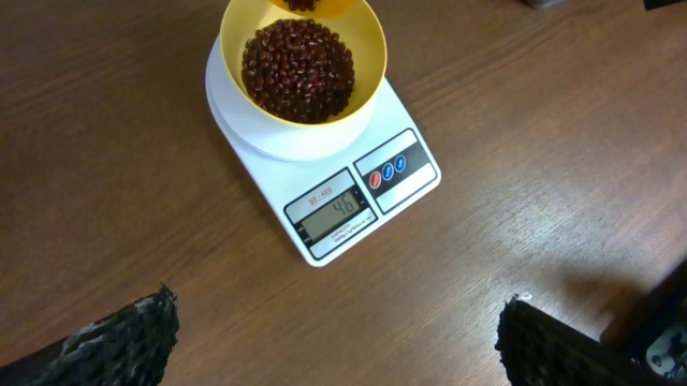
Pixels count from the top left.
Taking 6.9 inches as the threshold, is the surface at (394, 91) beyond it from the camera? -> yes
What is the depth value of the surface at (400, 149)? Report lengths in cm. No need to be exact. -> about 32 centimeters
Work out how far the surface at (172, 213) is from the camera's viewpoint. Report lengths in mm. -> about 296 millimeters
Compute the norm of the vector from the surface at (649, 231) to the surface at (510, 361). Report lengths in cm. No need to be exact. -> about 44 centimeters
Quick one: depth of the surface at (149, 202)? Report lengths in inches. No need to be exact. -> about 12 inches
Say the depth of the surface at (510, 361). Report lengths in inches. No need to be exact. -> about 4 inches
